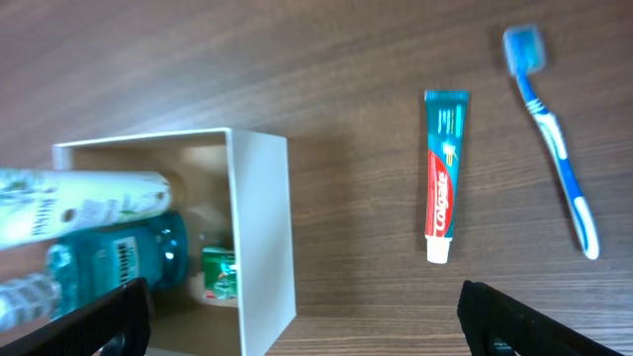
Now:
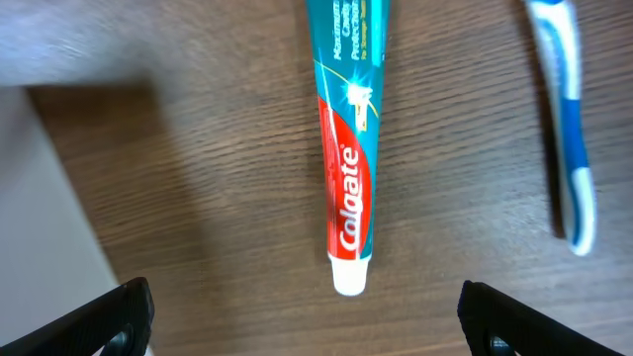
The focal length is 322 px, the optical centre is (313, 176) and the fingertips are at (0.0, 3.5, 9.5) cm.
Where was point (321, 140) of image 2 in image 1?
[427, 171]
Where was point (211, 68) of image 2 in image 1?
[375, 136]
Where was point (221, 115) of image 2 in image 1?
[376, 158]
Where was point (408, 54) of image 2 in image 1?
[475, 135]
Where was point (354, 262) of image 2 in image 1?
[441, 239]
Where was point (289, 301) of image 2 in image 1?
[395, 276]
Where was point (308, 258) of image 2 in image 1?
[411, 246]
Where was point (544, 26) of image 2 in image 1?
[542, 124]
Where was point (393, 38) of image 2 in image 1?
[467, 127]
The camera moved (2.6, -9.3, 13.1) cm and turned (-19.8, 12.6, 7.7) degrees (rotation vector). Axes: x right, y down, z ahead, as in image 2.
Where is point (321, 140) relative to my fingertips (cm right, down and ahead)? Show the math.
Match in image 1: (427, 171)
Lens distortion: small
With the camera's turn undone = (427, 171) rotated by (19.8, -12.6, -7.7) degrees = (348, 46)
Disparity in y = 46 - 140 = -94 px
Pixels from centre = 46 - 176 = -130 px
Depth = (focal length * move down - pixels from centre * move ahead) / disparity = (322 * (-9.3) - (-130) * 13.1) / (-94) = (-2994.6 - (-1703)) / (-94) = -1291.6 / (-94) = 13.7 cm
Right of the camera = (x - centre x) * depth / focal length = (321 - 313) * 13.7 / 322 = 0.3 cm
Down from the camera = (y - centre y) * depth / focal length = (140 - 176) * 13.7 / 322 = -1.5 cm
Offset = (right, down, depth) - fingertips = (0.3, -1.5, 13.7) - (0.0, 3.5, 9.5) = (0.3, -5.0, 4.2) cm
If I closed now, would that point be between the fingertips? no
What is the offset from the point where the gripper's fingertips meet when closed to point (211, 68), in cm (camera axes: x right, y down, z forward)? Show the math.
Match in image 1: (375, 136)
Lens distortion: small
With the camera's turn undone = (375, 136) rotated by (19.8, -12.6, -7.7) degrees = (291, 10)
Disparity in x = 291 - 211 = 80 px
Pixels from centre = 291 - 313 = -22 px
Depth = (focal length * move right - pixels from centre * move ahead) / disparity = (322 * 2.6 - (-22) * 13.1) / 80 = (837.2 - (-288.2)) / 80 = 1125.4 / 80 = 14.1 cm
Right of the camera = (x - centre x) * depth / focal length = (211 - 313) * 14.1 / 322 = -4.5 cm
Down from the camera = (y - centre y) * depth / focal length = (68 - 176) * 14.1 / 322 = -4.7 cm
Offset = (right, down, depth) - fingertips = (-4.5, -4.7, 14.1) - (0.0, 3.5, 9.5) = (-4.5, -8.2, 4.6) cm
If I closed now, would that point be between the fingertips? no
